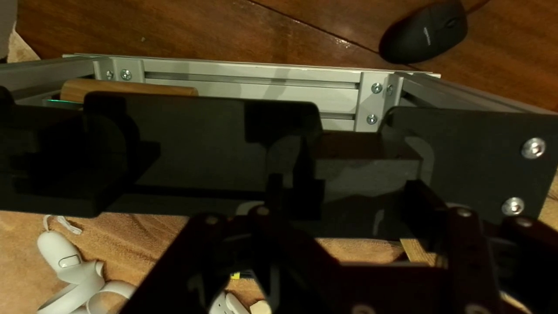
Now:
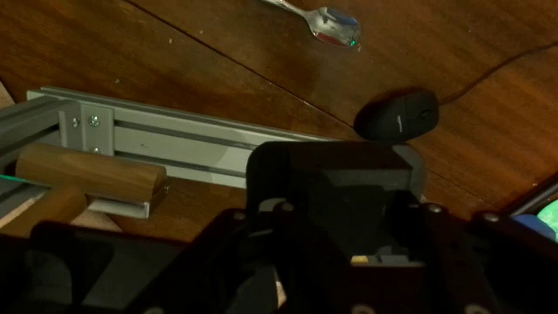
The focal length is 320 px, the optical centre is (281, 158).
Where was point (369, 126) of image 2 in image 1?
[395, 46]
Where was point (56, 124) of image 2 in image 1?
[92, 73]
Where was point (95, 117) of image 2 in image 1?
[126, 71]
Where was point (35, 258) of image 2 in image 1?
[90, 121]
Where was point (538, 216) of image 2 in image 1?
out of view
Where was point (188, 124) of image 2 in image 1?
[214, 66]
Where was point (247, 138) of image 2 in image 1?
[273, 73]
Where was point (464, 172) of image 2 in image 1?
[502, 86]
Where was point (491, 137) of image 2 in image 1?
[527, 42]
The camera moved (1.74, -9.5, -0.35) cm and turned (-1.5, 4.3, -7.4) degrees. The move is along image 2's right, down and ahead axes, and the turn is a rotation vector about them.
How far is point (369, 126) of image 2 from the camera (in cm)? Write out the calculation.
Same point in image 1: (395, 46)
Lens distortion: small
Without the rotation = (395, 46) rotated by (1.5, -4.3, 7.4) degrees = (383, 53)
Disparity in y = 53 - 126 = -73 px
Pixels from centre = 53 - 158 = -105 px
Depth = (focal length × move down - pixels from centre × move ahead) / disparity = (320 × (-9.5) - (-105) × (-0.35)) / (-73) = (-3040 - 36.75) / (-73) = -3076.75 / (-73) = 42.1 cm
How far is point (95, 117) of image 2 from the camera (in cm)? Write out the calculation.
Same point in image 1: (126, 71)
Lens distortion: small
Without the rotation = (126, 71) rotated by (1.5, -4.3, 7.4) degrees = (108, 36)
Disparity in y = 36 - 117 = -81 px
Pixels from centre = 36 - 158 = -122 px
Depth = (focal length × move down - pixels from centre × move ahead) / disparity = (320 × (-9.5) - (-122) × (-0.35)) / (-81) = (-3040 - 42.7) / (-81) = -3082.7 / (-81) = 38.1 cm
